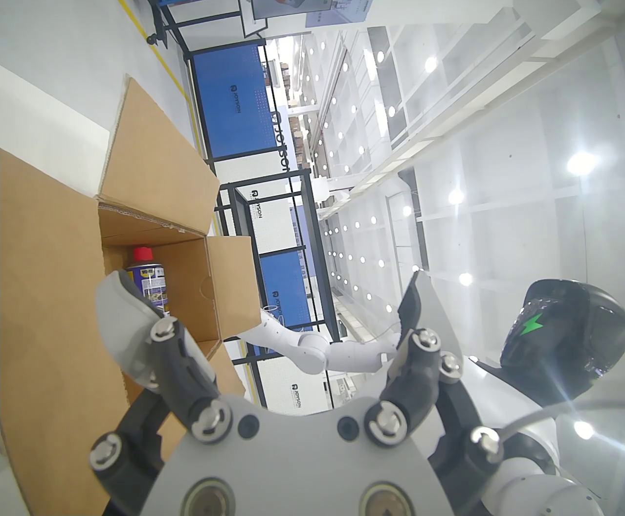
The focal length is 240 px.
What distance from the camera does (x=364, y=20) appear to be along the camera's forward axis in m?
2.894

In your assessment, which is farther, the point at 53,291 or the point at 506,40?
the point at 506,40

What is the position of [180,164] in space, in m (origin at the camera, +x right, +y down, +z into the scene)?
(-0.178, -0.126, 0.302)

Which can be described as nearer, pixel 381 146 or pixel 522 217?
pixel 522 217

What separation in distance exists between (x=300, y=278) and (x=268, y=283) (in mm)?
450

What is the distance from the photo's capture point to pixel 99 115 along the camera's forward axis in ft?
3.976

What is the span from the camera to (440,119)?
3806mm

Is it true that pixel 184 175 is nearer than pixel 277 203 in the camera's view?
Yes

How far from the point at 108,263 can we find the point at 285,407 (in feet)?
11.939

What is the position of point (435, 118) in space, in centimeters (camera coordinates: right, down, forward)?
(198.5, -226.0, 383.0)

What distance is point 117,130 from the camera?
19.4 cm

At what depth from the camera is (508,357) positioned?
0.490 m

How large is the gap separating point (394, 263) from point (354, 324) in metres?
1.992

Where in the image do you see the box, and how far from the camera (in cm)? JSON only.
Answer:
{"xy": [47, 294], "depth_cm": 12.1}

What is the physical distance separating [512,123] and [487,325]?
10.137ft

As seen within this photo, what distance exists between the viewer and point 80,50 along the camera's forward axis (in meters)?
1.078

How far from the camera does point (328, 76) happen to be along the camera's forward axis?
480.4cm

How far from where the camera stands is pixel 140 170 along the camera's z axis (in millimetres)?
234
